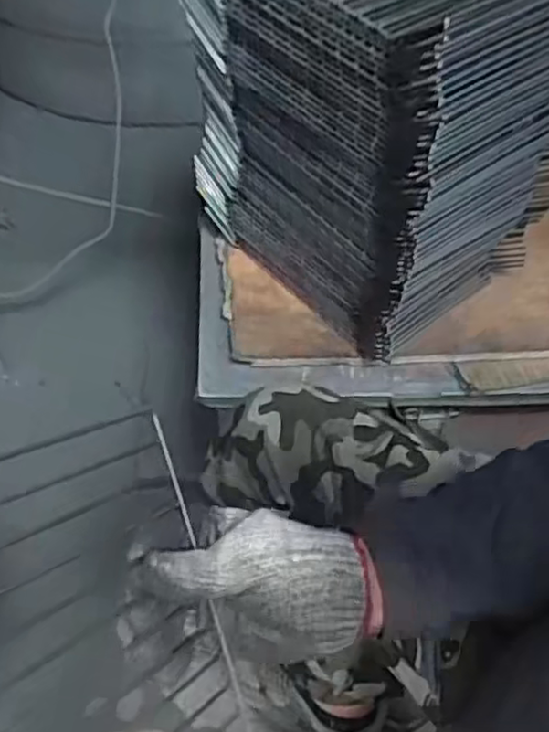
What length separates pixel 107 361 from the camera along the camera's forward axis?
1.311 meters

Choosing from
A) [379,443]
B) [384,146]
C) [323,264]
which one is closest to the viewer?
[384,146]

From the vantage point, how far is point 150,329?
52.87 inches

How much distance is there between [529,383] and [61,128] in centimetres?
139.0

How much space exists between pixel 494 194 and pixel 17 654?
0.592 m

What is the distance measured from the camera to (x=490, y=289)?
2.672 ft

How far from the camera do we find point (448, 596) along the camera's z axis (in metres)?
0.435

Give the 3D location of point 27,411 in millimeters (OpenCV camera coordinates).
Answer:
(-441, 85, 1237)

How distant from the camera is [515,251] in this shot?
2.644ft

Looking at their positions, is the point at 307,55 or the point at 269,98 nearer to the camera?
the point at 307,55

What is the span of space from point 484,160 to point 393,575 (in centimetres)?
36.4

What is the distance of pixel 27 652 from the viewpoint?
58.2 cm

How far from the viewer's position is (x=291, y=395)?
2.135ft

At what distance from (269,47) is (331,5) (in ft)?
0.261

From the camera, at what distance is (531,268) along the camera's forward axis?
834 mm

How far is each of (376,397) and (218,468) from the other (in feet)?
0.611

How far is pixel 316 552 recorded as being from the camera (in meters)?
0.409

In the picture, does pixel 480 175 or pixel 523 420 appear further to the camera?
pixel 523 420

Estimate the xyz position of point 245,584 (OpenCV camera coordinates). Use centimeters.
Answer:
(-1.7, 12.7, 39.3)

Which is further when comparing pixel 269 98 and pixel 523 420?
pixel 523 420

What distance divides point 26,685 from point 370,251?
48.8cm

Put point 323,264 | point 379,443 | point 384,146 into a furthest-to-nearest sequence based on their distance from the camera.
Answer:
1. point 323,264
2. point 379,443
3. point 384,146

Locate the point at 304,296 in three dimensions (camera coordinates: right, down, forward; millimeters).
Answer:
(32, -72, 772)
